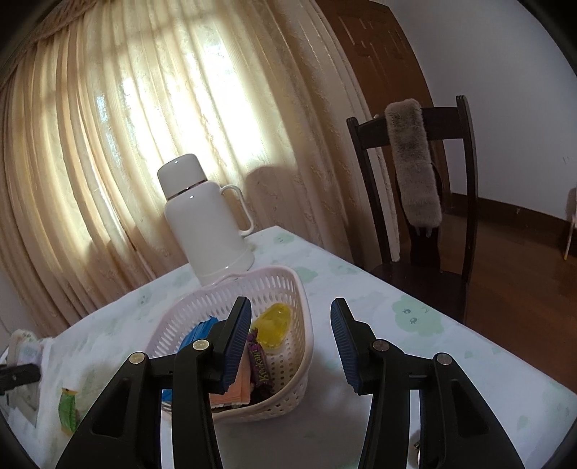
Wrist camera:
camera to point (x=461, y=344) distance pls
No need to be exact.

14 cm

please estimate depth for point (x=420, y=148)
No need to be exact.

47 cm

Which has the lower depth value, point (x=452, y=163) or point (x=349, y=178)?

Point (x=349, y=178)

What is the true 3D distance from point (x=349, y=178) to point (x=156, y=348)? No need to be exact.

110 cm

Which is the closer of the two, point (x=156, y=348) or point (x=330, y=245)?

Point (x=156, y=348)

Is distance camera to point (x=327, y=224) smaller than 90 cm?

No

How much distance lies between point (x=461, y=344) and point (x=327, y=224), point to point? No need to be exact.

104 cm

